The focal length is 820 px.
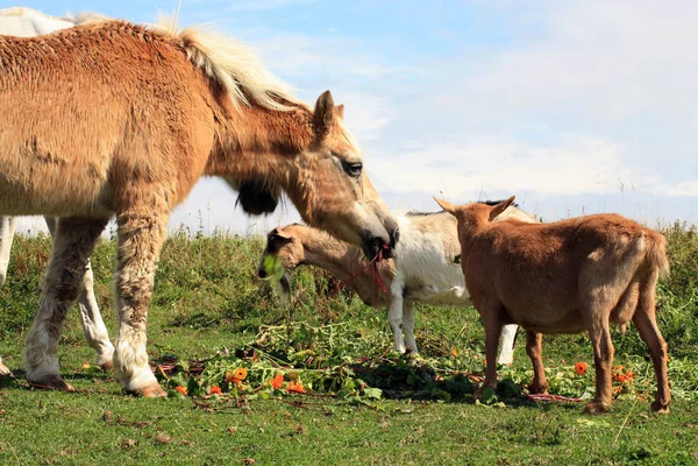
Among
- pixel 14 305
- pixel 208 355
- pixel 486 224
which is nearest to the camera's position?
pixel 486 224

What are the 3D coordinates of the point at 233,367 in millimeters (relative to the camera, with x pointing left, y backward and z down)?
(967, -6848, 1123)

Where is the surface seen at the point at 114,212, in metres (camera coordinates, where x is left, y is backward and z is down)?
(1.81, -6.34, -0.16)

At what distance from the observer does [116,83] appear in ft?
20.0

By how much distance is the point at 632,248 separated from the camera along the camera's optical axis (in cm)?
595

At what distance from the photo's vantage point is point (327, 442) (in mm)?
4992

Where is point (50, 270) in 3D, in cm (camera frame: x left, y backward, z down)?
(251, -688, 32)

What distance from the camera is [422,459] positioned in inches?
182

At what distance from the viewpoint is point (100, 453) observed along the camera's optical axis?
4.69 meters

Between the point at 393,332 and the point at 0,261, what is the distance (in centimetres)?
448

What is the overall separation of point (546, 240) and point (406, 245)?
4075mm

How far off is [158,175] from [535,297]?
9.99 ft

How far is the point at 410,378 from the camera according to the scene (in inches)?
273

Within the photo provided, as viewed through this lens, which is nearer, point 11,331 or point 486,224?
point 486,224

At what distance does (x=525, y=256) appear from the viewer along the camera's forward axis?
6.54 meters

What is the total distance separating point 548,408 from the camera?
6184mm

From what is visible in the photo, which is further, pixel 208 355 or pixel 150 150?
pixel 208 355

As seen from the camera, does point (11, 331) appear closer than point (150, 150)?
No

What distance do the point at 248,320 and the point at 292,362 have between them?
3847 mm

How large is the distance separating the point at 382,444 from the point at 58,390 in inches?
116

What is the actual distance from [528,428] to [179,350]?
16.6 ft

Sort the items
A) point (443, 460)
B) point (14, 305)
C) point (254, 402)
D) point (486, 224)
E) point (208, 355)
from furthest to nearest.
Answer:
point (14, 305)
point (208, 355)
point (486, 224)
point (254, 402)
point (443, 460)

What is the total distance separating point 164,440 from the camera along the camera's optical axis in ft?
16.0
